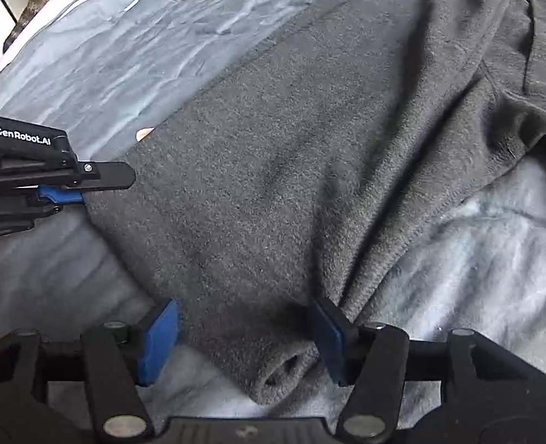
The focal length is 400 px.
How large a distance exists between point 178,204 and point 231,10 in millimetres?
284

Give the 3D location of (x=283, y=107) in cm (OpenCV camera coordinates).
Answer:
(0.8, -7.3, 25.7)

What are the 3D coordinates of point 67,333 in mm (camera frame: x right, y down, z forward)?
(-113, 62, 199)

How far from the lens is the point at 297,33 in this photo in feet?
1.001

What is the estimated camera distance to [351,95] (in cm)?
24.6

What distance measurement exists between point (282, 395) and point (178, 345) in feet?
0.181

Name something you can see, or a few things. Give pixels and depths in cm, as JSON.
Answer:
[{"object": "dark grey fleece garment", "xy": [358, 126], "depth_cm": 21.9}]

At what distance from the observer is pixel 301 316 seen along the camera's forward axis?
0.164 m

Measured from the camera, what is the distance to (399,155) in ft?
0.629

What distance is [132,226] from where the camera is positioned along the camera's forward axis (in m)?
0.225

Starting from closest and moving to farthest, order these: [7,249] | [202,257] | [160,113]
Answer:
[202,257] < [7,249] < [160,113]

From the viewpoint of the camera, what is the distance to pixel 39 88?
46.0cm

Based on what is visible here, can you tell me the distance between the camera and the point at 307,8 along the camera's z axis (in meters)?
0.337

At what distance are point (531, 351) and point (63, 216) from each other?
289mm

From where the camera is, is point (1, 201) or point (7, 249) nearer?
point (1, 201)

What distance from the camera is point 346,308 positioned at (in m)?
0.160

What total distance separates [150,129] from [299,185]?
153mm

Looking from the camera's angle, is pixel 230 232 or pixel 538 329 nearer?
pixel 538 329
